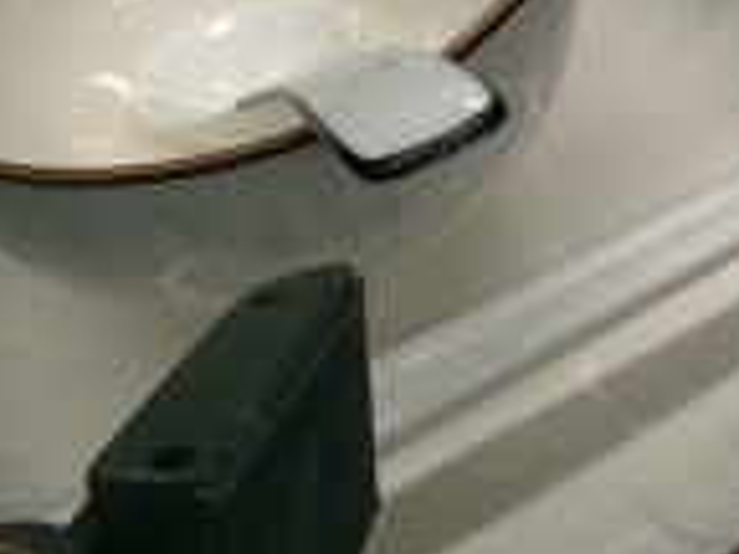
Judging by depth only, is pixel 433,89 nearer to the viewer than pixel 454,546?
yes
For the log: distance between pixel 454,546 and the spoon at 382,110 (mm)?
83
What's the camera's distance to the spoon at 382,110 (mm)?
119
What distance separates pixel 69,377 from the camera (mm)?
208
Need depth of pixel 79,125 from the camera. Measure in mm.
204
How far is pixel 212,74 from where the picture was taken (mm)?
215
